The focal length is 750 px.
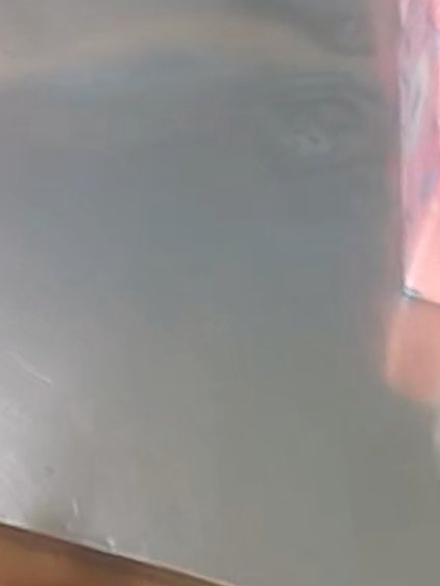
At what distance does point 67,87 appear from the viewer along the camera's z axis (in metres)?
0.666

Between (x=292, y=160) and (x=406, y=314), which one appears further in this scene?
(x=292, y=160)

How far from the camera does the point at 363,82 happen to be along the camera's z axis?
2.186ft

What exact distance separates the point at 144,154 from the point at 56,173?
0.082m

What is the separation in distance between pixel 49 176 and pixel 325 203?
26.0 cm

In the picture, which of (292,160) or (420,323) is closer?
(420,323)

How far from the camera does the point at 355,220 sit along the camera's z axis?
71.1 cm

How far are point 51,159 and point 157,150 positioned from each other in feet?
0.321

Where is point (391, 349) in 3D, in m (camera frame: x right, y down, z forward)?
(0.125, 0.040, 0.563)

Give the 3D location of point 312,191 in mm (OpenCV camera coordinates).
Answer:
(87, -97, 704)

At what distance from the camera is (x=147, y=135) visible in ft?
2.226

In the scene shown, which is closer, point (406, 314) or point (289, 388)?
point (406, 314)

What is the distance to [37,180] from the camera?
2.221ft

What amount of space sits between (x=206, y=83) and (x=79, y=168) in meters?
0.141

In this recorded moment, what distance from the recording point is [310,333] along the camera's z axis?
735mm

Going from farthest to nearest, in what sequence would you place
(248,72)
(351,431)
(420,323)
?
(351,431) > (248,72) > (420,323)

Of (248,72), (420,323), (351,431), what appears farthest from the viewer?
(351,431)

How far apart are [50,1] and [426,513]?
0.600m

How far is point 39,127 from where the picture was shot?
2.188 feet

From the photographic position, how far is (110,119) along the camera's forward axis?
669mm

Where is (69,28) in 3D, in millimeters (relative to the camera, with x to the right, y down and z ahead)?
(-141, -248, 674)

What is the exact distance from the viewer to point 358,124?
0.678m

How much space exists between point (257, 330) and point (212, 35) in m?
0.285
